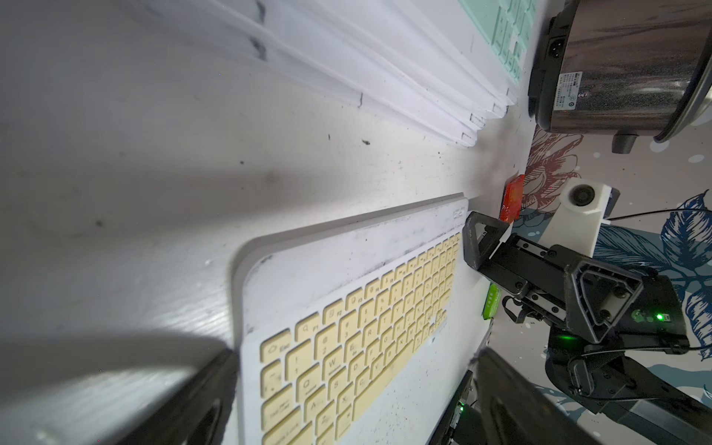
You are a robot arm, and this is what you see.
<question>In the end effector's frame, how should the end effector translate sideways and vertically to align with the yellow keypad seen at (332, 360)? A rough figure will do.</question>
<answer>left 1 centimeter, down 4 centimeters</answer>
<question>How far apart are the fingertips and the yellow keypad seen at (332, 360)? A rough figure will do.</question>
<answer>~5 centimeters</answer>
